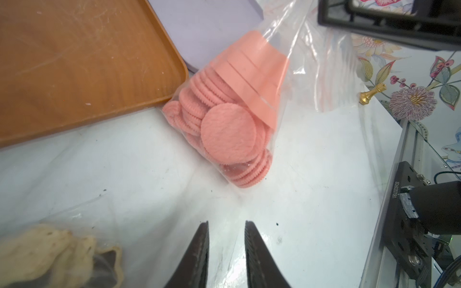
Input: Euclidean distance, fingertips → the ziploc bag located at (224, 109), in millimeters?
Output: 72 mm
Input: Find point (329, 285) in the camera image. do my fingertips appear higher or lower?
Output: higher
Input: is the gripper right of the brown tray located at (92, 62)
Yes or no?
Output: yes
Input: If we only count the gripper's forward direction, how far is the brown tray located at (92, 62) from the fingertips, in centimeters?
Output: 10.0 cm
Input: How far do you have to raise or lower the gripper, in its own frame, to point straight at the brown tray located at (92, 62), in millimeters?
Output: up by 81 mm
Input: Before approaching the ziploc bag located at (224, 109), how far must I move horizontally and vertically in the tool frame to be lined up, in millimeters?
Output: left by 3 mm / up by 55 mm
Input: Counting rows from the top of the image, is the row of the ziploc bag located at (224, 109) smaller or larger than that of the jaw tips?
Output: smaller
